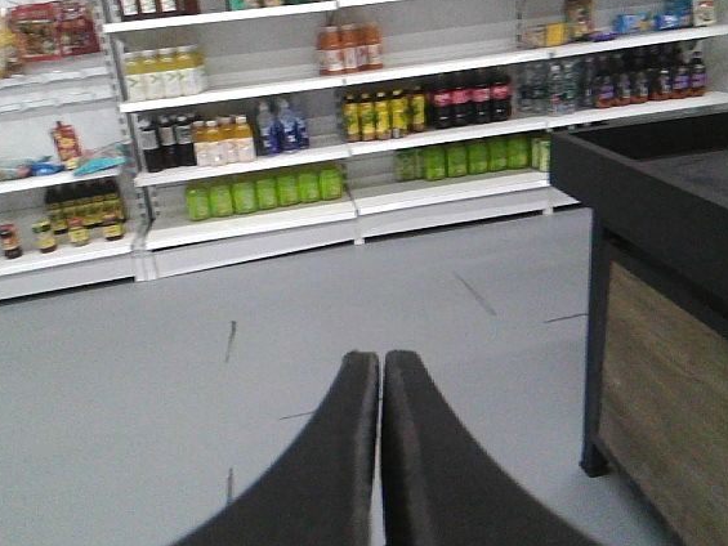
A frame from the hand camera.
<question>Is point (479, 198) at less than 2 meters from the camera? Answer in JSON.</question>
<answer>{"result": false}</answer>
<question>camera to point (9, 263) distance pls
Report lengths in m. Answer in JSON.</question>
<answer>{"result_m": 2.61}</answer>
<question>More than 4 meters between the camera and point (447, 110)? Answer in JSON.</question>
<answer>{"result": false}</answer>
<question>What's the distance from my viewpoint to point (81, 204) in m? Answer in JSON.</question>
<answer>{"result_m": 2.76}</answer>
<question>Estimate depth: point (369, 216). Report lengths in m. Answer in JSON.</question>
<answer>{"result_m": 2.76}</answer>
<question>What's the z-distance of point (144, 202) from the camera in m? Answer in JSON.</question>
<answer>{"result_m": 2.91}</answer>
